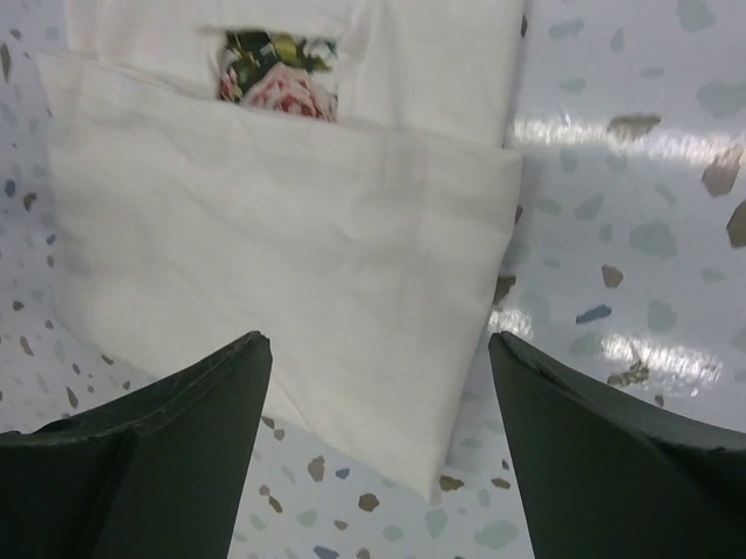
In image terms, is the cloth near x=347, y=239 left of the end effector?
Yes

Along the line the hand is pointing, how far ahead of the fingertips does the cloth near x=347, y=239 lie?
It's 3.8 inches.

